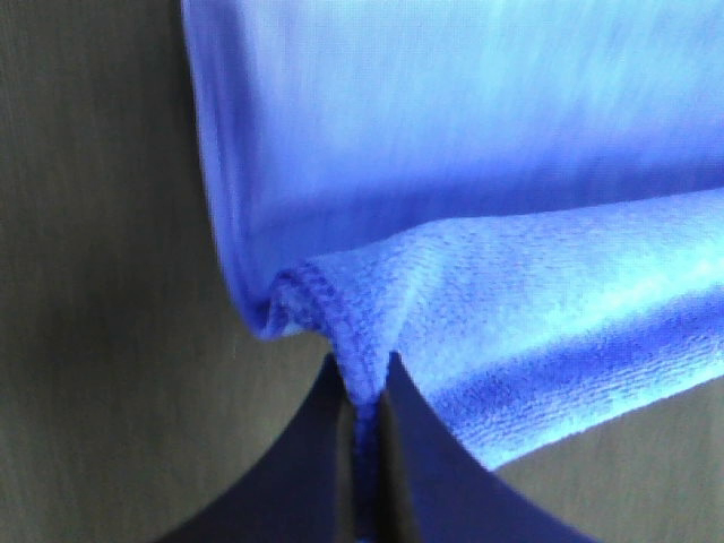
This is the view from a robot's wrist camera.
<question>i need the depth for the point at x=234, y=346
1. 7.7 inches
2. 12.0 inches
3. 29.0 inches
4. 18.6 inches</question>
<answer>1.</answer>
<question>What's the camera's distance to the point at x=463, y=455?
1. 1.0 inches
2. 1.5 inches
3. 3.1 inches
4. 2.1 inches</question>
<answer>3.</answer>
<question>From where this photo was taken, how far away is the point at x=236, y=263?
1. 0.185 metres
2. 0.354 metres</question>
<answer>1.</answer>
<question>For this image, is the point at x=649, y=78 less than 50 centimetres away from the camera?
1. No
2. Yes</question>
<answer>2.</answer>
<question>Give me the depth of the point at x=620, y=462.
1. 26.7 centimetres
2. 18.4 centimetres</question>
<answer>1.</answer>
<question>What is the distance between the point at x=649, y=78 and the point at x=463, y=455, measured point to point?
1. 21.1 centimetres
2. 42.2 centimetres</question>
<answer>1.</answer>
